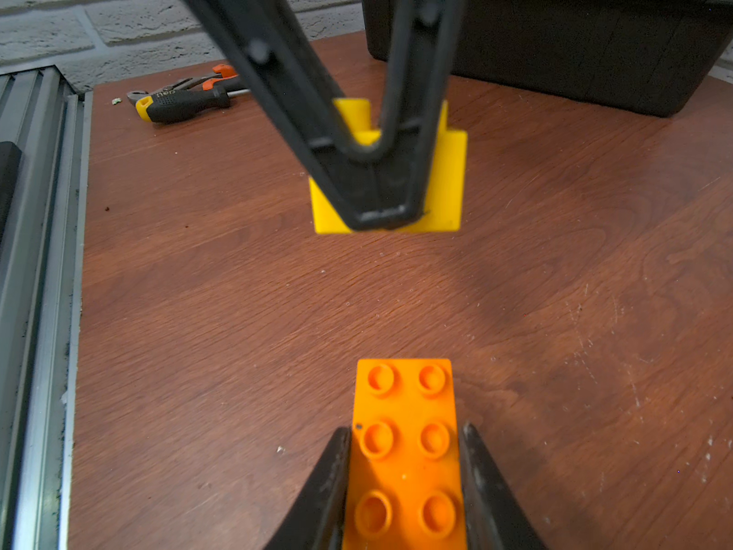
[request] How far off are the gripper fingertips from the small yellow lego brick at (403,510)?
[reply] 2 cm.
